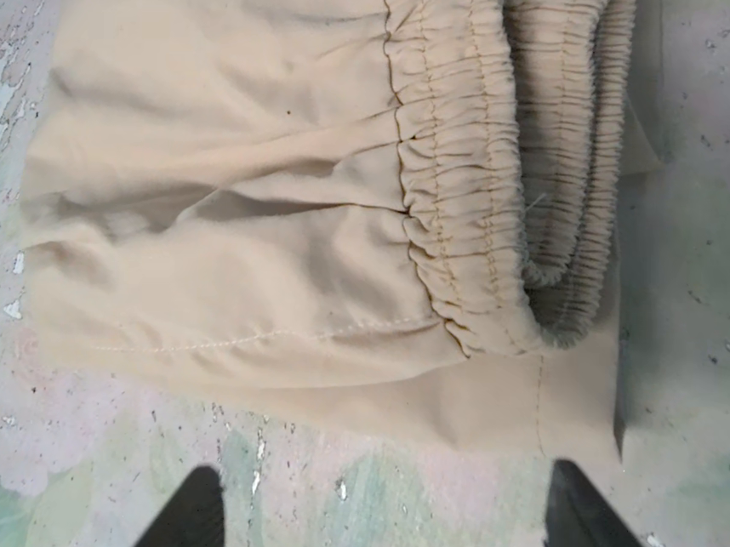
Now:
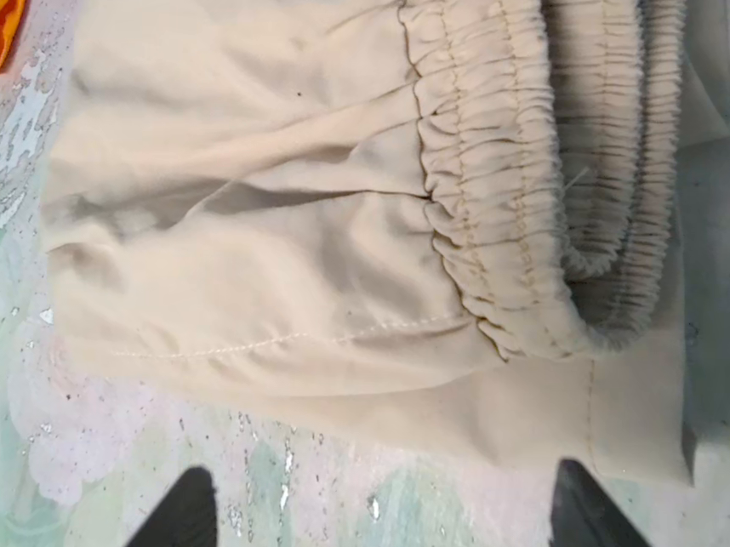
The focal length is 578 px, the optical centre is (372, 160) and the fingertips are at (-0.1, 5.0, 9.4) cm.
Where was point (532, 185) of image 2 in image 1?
[499, 207]
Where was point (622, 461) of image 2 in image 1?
[564, 443]
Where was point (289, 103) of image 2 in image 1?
[278, 119]
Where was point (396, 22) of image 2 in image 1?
[381, 54]
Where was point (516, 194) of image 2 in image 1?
[484, 214]
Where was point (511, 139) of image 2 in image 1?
[481, 165]
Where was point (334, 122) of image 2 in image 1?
[319, 138]
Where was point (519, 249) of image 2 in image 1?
[486, 261]
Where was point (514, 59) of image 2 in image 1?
[486, 95]
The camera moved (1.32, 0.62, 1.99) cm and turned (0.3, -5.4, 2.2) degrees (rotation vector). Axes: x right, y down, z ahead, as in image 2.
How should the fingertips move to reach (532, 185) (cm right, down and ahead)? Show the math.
Same point in image 1: (499, 207)
Lens distortion: small
Corrected for the turn = (499, 207) rotated by (-0.3, 5.4, -2.2) degrees = (559, 205)
Parallax in x = 559 - 532 = 27 px
Pixels from centre = 559 - 372 = 187 px
Depth = (focal length · move right - pixels from centre · move ahead) / parallax = (578 · 1.32 - 187 · 1.99) / 27 = (762.96 - 372.13) / 27 = 390.83 / 27 = 14.5 cm
Right of the camera = (x - centre x) · depth / focal length = (532 - 372) · 14.5 / 578 = 4.0 cm
Down from the camera = (y - centre y) · depth / focal length = (185 - 160) · 14.5 / 578 = 0.6 cm
Offset = (right, down, depth) - fingertips = (4.0, 0.6, 14.5) - (-0.1, 5.0, 9.4) = (4.1, -4.4, 5.1) cm
Is that point where the fingertips would close? no
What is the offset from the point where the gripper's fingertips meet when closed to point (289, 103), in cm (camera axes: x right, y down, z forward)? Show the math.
Same point in image 1: (278, 119)
Lens distortion: small
Corrected for the turn = (278, 119) rotated by (-0.3, 5.4, -2.2) degrees = (332, 125)
Parallax in x = 332 - 289 = 43 px
Pixels from centre = 332 - 372 = -40 px
Depth = (focal length · move right - pixels from centre · move ahead) / parallax = (578 · 1.32 - (-40) · 1.99) / 43 = (762.96 - (-79.6)) / 43 = 842.56 / 43 = 19.6 cm
Right of the camera = (x - centre x) · depth / focal length = (289 - 372) · 19.6 / 578 = -2.8 cm
Down from the camera = (y - centre y) · depth / focal length = (103 - 160) · 19.6 / 578 = -1.9 cm
Offset = (right, down, depth) - fingertips = (-2.8, -1.9, 19.6) - (-0.1, 5.0, 9.4) = (-2.7, -6.9, 10.2) cm
Is that point where the fingertips would close? no
